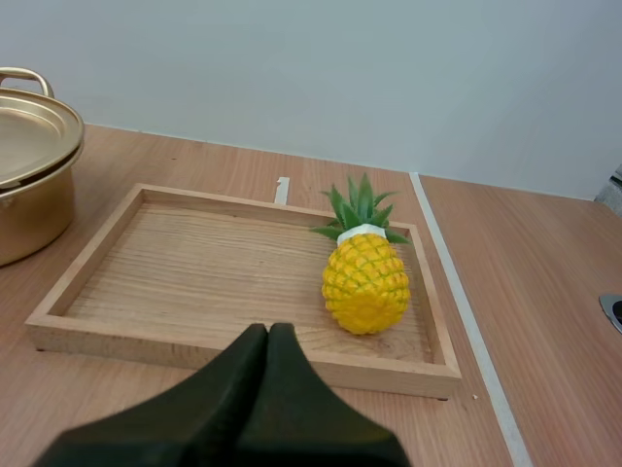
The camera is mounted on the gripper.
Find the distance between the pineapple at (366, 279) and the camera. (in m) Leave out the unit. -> 0.232
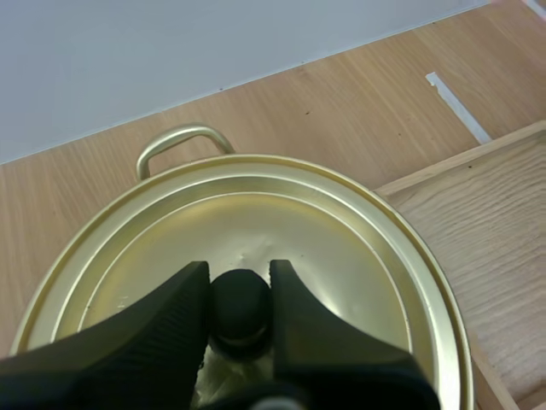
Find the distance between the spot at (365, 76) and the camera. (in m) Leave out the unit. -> 0.312
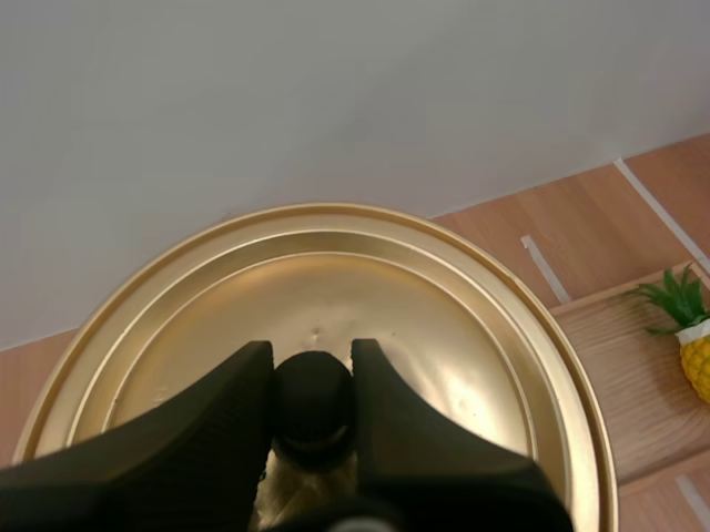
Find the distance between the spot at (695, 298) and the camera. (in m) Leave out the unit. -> 0.378
